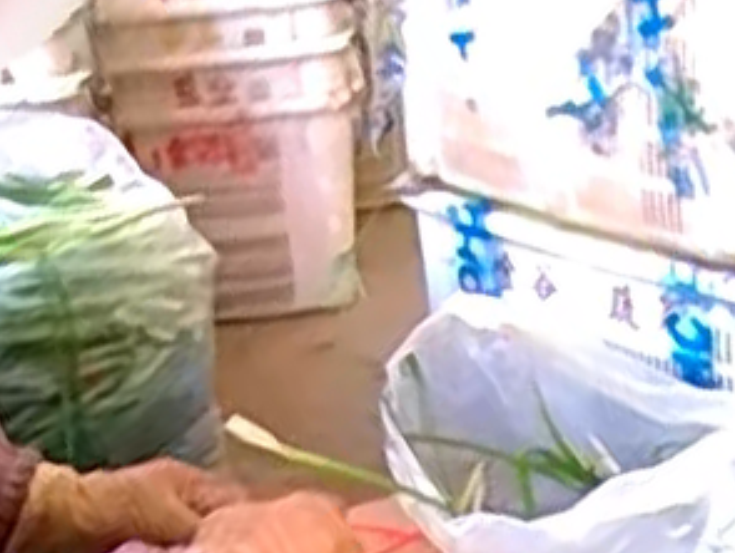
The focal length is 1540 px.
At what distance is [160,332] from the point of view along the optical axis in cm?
137.7

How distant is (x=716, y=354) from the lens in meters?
1.46

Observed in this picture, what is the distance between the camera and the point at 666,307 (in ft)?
4.84

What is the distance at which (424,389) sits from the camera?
1.27m

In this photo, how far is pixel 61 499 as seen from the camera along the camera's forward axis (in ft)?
3.23

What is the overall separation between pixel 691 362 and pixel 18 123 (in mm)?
679

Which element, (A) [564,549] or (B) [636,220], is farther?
(B) [636,220]

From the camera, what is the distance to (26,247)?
1.29 meters

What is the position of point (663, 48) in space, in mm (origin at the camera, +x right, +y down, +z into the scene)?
(263, -202, 1369)

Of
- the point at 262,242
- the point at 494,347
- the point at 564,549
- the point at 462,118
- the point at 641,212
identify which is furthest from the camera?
the point at 262,242

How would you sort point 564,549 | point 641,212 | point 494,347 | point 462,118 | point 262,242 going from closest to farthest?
point 564,549
point 494,347
point 641,212
point 462,118
point 262,242

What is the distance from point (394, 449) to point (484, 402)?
0.10 meters

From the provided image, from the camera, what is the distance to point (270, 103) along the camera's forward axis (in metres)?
2.21

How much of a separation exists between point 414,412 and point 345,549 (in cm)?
43.3

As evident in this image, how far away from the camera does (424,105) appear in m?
1.70

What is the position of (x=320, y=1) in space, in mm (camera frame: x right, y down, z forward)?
(-64, -376, 2133)

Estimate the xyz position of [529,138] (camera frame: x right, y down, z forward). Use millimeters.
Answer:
(170, -145, 1620)

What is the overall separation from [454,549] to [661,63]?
523 mm

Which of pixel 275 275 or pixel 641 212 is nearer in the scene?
pixel 641 212

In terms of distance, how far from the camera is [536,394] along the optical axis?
127.5 cm

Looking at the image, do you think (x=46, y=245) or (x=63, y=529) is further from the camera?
(x=46, y=245)

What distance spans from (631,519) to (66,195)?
2.517 feet

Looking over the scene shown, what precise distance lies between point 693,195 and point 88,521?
663mm
